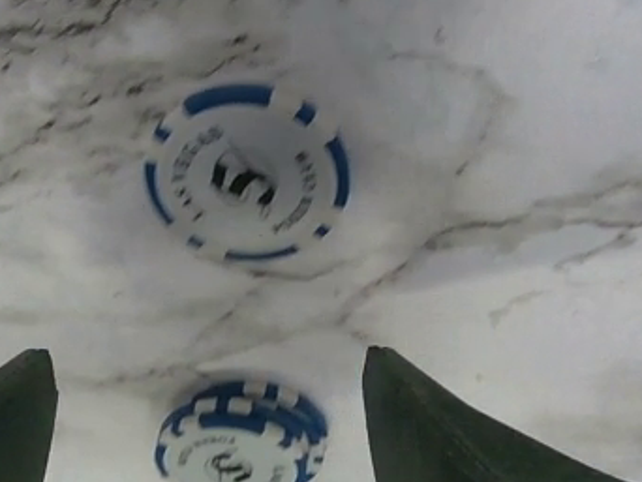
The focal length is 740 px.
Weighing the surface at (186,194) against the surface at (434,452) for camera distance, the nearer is the surface at (434,452).
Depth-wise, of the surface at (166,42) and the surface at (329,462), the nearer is the surface at (166,42).
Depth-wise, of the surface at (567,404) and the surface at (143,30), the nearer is the surface at (143,30).
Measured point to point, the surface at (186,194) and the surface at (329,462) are 10.1 cm apart.
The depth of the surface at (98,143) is 14.1 cm.
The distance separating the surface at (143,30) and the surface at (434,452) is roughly 8.4 cm.
